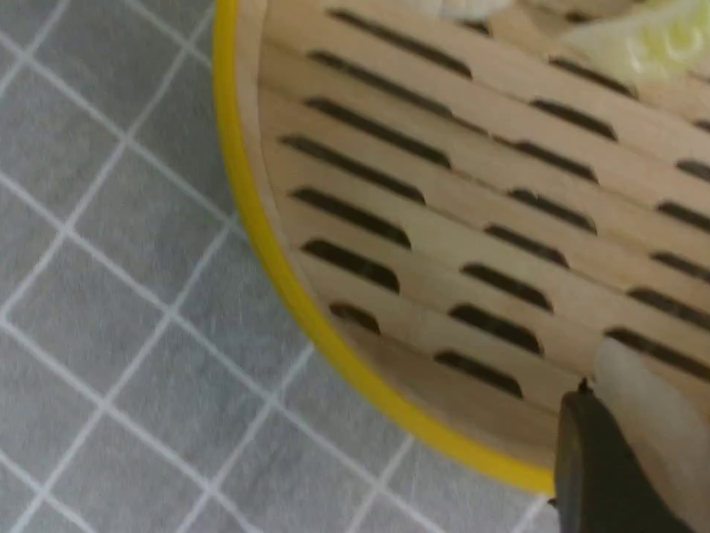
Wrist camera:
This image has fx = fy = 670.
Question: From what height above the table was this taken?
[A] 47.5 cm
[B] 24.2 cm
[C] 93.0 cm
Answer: [B] 24.2 cm

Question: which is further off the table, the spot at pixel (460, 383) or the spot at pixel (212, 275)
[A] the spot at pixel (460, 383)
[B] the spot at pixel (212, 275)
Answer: [A] the spot at pixel (460, 383)

